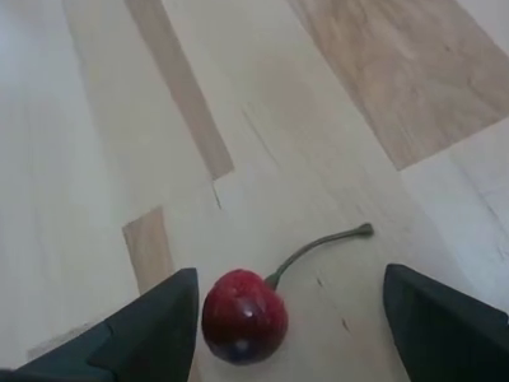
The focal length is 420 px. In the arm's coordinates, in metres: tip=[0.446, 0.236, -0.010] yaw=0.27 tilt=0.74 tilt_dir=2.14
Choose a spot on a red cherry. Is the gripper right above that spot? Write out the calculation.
Red cherry: at (243, 316)
Spot straight below the gripper: (296, 284)
Offset right in the picture ≈ -0.009 m
Offset up in the picture ≈ -0.010 m
Picture right, in the arm's axes = (cos(yaw), sin(yaw)) = (cos(0.27), sin(0.27)) = (0.964, 0.267)
Picture up, in the arm's axes = (-sin(yaw), cos(yaw)) = (-0.267, 0.964)
Move = offset right × picture right + offset up × picture up = -0.009 × (0.964, 0.267) + (-0.010) × (-0.267, 0.964) = (-0.006, -0.012) m
Target = tip + move = (0.446, 0.236) + (-0.006, -0.012) = (0.440, 0.224) m
Length of the move = √((-0.006)² + (-0.012)²) = 0.013 m
Lined up (within 0.02 m)? 0.013 < 0.02, so yes
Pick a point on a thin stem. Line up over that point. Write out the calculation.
Thin stem: at (321, 241)
Spot straight below the gripper: (296, 284)
Offset right in the picture ≈ 0.007 m
Offset up in the picture ≈ 0.011 m
Picture right, in the arm's axes = (cos(yaw), sin(yaw)) = (cos(0.27), sin(0.27)) = (0.964, 0.267)
Picture up, in the arm's axes = (-sin(yaw), cos(yaw)) = (-0.267, 0.964)
Move = offset right × picture right + offset up × picture up = 0.007 × (0.964, 0.267) + 0.011 × (-0.267, 0.964) = (0.004, 0.012) m
Target = tip + move = (0.446, 0.236) + (0.004, 0.012) = (0.450, 0.248) m
Length of the move = √(0.004² + 0.012²) = 0.013 m
Lined up already (within 0.02 m)? 0.013 < 0.02, so yes
